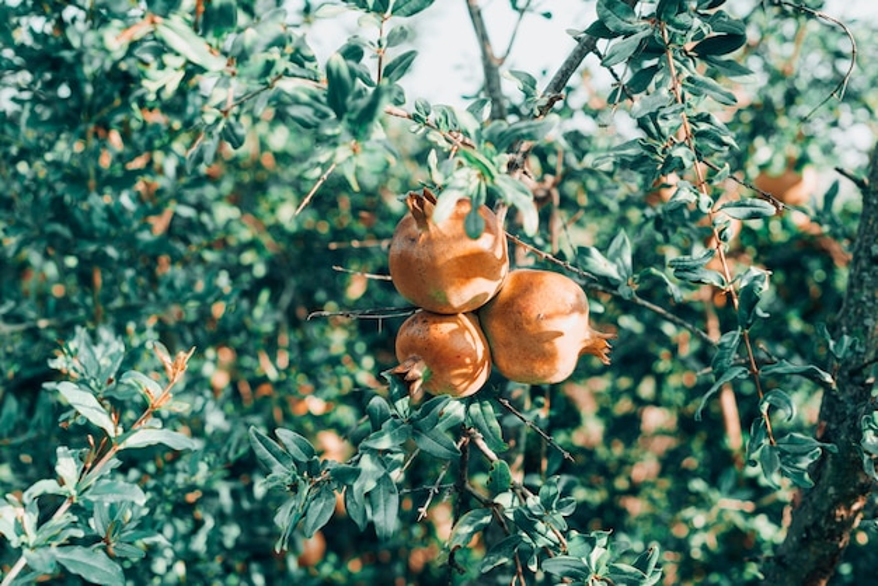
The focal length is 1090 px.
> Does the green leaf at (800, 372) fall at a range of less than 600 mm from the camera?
Nope
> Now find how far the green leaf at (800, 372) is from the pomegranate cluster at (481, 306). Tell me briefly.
~229 mm
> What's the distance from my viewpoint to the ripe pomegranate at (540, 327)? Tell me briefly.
It's 749 mm away.
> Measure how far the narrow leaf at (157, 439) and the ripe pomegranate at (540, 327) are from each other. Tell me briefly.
Approximately 281 mm.
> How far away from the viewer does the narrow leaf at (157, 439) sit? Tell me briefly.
Around 773 mm.
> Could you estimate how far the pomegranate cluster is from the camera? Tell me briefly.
Approximately 785 mm.
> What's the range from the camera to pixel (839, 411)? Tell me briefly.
About 871 mm.
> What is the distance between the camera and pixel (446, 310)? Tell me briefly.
Close to 749 mm.
